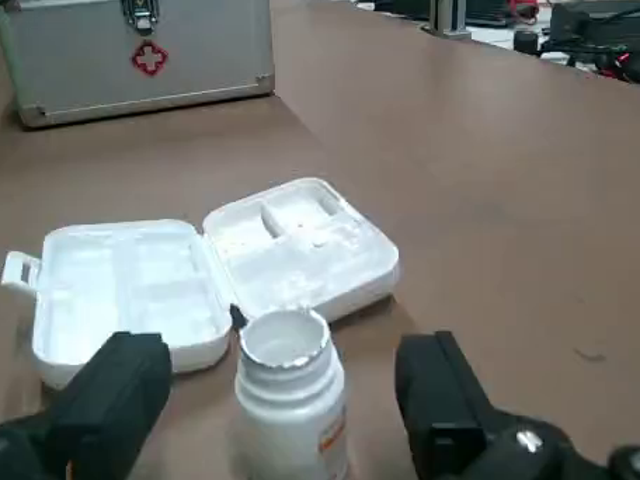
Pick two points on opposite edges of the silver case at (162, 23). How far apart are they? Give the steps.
Real size ~ 24.2 cm
Edges: (1, 40), (269, 12)
Size in the image = sqrt((269 - 1)**2 + (40 - 12)**2) = 269 px
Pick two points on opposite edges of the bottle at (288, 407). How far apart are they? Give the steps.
Real size ~ 3.1 cm
Edges: (240, 409), (345, 405)
Size in the image = sqrt((345 - 240)**2 + (409 - 405)**2) = 105 px
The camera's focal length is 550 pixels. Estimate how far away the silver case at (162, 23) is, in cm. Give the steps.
Depth = focal length * real size / size in the image = 550 * 24.2 / 269 = 49.5 cm
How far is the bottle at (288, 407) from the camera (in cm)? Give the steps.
Depth = focal length * real size / size in the image = 550 * 3.1 / 105 = 16.2 cm
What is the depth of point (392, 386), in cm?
20.8
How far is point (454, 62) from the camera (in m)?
0.68
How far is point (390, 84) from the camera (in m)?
0.60
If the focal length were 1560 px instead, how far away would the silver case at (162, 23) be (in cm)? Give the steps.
Depth = focal length * real size / size in the image = 1560 * 24.2 / 269 = 140.3 cm
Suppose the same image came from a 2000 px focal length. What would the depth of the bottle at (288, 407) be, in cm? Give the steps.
Depth = focal length * real size / size in the image = 2000 * 3.1 / 105 = 59.0 cm
